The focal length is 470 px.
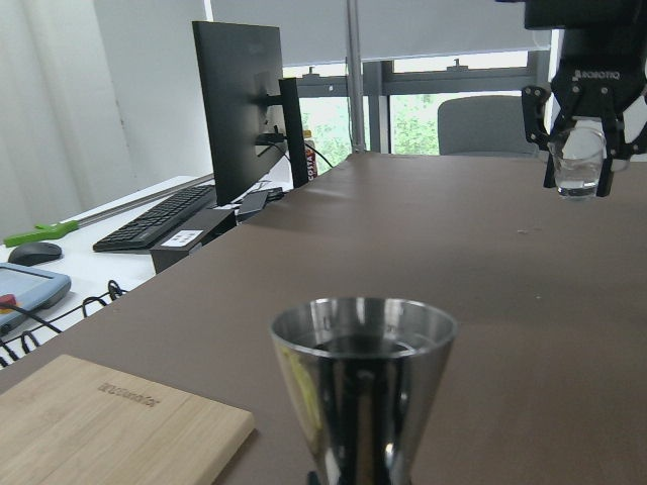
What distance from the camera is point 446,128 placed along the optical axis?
215.7 cm

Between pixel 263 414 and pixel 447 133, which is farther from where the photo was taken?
pixel 447 133

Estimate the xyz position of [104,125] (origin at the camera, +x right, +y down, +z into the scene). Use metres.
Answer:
(-1.014, -0.553, 2.172)

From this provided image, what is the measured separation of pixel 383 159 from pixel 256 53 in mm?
434

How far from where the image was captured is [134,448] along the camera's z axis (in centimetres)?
36.4

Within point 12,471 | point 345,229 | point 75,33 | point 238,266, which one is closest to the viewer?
point 12,471

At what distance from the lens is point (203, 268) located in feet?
2.310

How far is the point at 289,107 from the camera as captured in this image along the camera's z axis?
3.375ft

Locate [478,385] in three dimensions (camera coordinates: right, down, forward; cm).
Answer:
(14.0, 12.7, 42.6)

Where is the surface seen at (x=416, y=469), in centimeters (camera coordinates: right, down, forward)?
(6.8, 16.7, 35.0)

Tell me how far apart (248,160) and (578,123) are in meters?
0.651

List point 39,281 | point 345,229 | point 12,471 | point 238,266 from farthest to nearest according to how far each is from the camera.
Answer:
point 39,281 → point 345,229 → point 238,266 → point 12,471

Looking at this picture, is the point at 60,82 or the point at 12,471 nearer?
the point at 12,471

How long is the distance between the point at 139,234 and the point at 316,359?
105.1cm

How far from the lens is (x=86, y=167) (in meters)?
2.297

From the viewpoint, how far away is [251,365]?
0.479 m

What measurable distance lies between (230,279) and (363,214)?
0.309 m

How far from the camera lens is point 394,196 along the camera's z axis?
0.958 meters

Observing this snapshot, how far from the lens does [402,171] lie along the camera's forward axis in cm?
112.7

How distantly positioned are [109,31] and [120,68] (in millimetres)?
151

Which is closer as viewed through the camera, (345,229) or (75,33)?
(345,229)

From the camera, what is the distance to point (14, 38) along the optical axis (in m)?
2.080

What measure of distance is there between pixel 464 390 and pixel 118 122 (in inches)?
84.05
